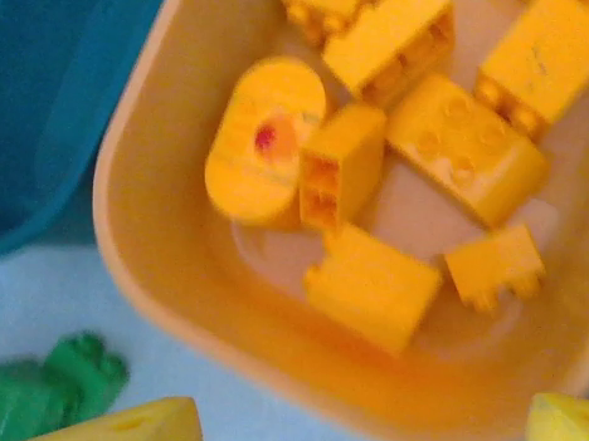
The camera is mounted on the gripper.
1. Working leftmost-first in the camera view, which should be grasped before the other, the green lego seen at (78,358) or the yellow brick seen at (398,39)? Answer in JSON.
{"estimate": "the green lego"}
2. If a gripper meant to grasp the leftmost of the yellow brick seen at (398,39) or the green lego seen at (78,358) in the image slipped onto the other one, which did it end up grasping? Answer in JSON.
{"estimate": "the yellow brick"}
